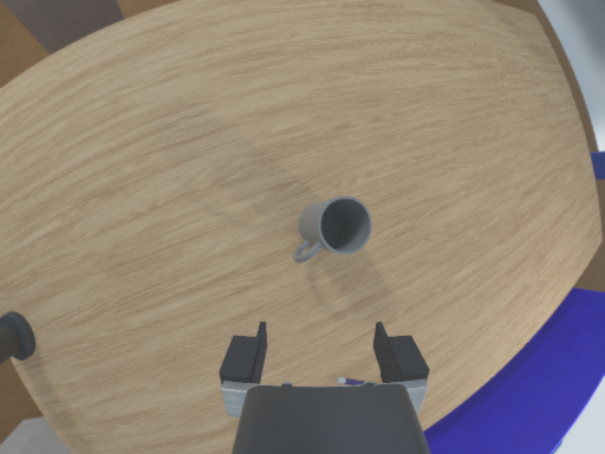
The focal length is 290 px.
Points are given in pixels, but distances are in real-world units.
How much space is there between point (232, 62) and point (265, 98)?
89 millimetres

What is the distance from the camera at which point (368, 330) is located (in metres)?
0.471

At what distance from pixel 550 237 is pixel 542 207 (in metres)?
0.099

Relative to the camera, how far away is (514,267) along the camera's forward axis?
57.5 centimetres

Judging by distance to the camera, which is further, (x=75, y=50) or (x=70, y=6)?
(x=70, y=6)

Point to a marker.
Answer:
(351, 381)

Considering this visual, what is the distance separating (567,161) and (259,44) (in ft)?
3.362

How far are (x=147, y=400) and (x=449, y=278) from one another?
1.990 feet

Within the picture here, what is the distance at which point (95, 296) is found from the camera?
36.0 centimetres

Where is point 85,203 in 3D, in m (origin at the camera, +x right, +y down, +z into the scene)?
(-0.337, -0.036, 0.357)

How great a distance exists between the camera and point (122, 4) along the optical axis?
104.1 centimetres

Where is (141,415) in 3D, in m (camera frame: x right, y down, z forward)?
(-0.283, 0.331, 0.371)

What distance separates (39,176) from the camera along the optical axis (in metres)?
0.331

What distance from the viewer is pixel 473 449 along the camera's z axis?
578 mm

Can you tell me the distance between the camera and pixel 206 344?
1.327ft

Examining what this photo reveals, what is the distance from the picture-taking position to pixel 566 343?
2.411 ft

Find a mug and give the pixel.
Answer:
[336, 226]

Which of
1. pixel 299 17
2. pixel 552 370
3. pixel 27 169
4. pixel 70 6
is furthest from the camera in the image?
pixel 552 370
